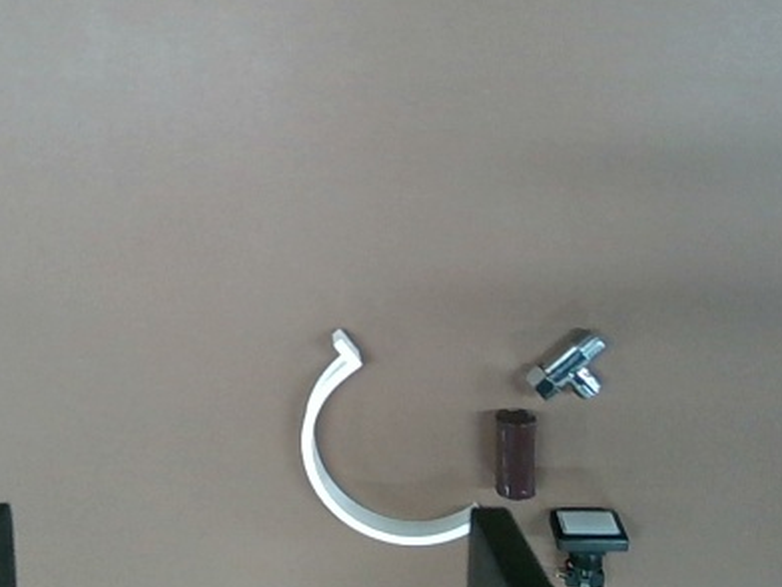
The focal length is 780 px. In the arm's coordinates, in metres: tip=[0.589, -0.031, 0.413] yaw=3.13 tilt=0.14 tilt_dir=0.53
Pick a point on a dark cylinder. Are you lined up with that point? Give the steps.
Dark cylinder: at (515, 424)
Going straight down, the gripper lands at: (343, 251)
Gap right in the picture ≈ 0.125 m
Gap up in the picture ≈ -0.125 m
Picture right, in the arm's axes = (cos(yaw), sin(yaw)) = (cos(3.13), sin(3.13)) = (-1.000, 0.012)
Picture up, in the arm's axes = (-sin(yaw), cos(yaw)) = (-0.012, -1.000)
Move = gap right × picture right + gap up × picture up = 0.125 × (-1.000, 0.012) + (-0.125) × (-0.012, -1.000) = (-0.123, 0.127) m
Goal = tip + move = (0.589, -0.031) + (-0.123, 0.127) = (0.466, 0.096) m
Distance to move = √((-0.123)² + 0.127²) = 0.177 m
Lined up (within 0.02 m)? 0.177 ≥ 0.02, so no
